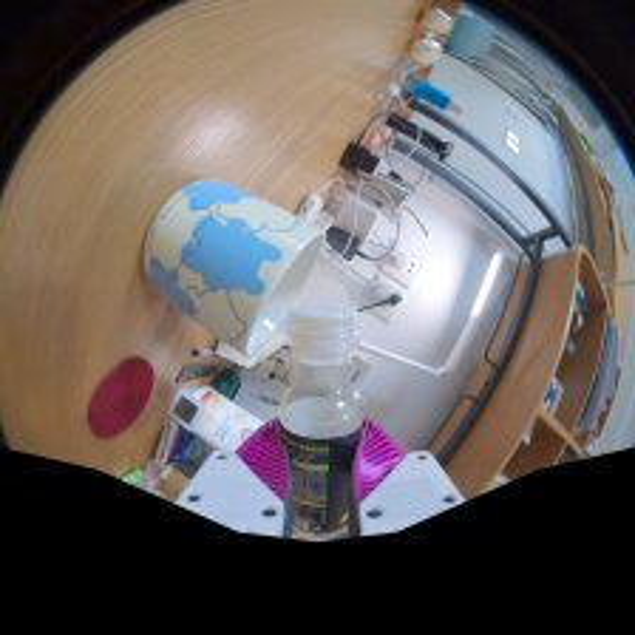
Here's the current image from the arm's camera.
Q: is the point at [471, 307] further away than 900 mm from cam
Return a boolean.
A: False
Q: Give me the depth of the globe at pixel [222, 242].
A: 96 mm.
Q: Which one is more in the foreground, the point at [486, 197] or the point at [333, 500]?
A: The point at [333, 500].
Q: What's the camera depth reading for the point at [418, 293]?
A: 549 mm.
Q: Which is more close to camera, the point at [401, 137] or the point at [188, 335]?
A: The point at [188, 335].
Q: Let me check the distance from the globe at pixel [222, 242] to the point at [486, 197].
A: 727 mm.
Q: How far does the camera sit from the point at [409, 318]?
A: 549 mm.
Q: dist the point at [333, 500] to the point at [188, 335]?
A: 200 mm.
